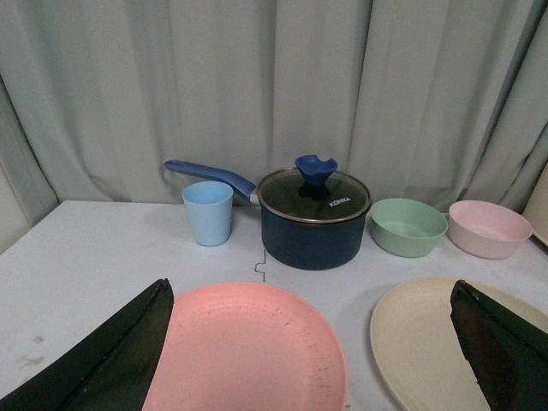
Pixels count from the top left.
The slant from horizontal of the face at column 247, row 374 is 3°.
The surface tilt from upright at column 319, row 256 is 5°.
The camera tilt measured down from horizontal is 30°.
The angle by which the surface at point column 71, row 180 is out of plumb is 14°.
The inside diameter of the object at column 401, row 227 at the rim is 11 centimeters.
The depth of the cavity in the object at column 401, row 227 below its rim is 4 centimeters.
